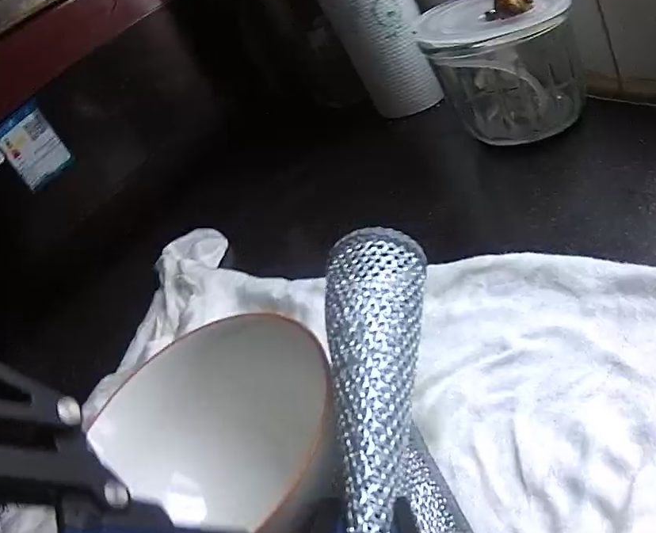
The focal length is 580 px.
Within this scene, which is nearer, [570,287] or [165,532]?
[165,532]

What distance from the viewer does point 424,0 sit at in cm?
45.7

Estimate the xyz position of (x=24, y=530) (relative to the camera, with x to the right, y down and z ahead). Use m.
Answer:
(-0.176, 0.141, 0.281)

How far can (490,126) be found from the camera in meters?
0.361

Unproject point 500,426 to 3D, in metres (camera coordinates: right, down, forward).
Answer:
(0.062, 0.057, 0.203)

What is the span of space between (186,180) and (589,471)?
0.459 meters

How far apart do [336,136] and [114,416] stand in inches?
13.61

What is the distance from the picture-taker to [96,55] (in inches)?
17.83

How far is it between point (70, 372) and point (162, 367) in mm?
216

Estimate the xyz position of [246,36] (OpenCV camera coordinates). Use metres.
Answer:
(-0.085, -0.239, 0.577)

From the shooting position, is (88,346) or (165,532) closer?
(165,532)

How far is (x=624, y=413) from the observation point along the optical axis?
7.14 inches

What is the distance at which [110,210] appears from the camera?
504 mm

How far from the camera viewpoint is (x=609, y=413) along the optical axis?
7.25 inches

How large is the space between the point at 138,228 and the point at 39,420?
0.389 metres

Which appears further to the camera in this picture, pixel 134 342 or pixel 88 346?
pixel 88 346

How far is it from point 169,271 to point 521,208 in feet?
0.791

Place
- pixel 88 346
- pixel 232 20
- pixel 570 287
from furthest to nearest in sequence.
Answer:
pixel 232 20 → pixel 88 346 → pixel 570 287

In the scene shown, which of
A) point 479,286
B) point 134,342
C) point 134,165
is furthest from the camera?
point 134,165

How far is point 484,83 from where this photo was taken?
338 millimetres

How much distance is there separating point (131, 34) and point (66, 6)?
2.56 inches

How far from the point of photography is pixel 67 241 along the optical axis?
1.612 ft

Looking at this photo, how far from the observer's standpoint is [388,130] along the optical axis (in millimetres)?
473
